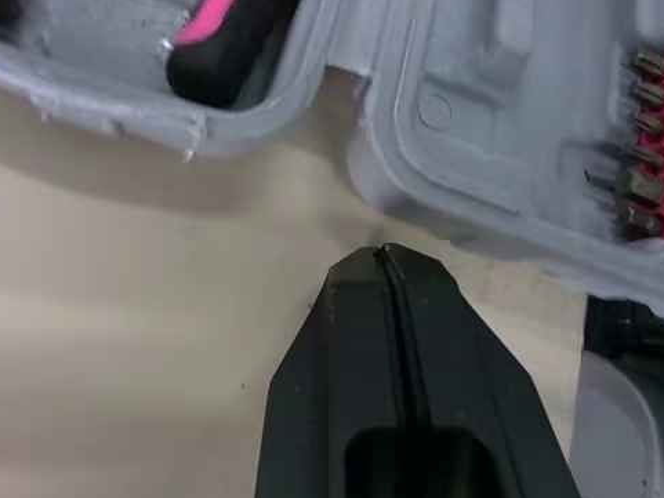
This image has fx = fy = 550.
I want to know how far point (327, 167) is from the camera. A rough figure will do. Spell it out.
One hundred five millimetres.
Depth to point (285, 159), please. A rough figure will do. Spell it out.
One hundred four millimetres.
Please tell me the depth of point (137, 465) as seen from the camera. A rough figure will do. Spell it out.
Ninety-one millimetres.
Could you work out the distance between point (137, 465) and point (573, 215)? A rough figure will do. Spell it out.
Ninety-eight millimetres.
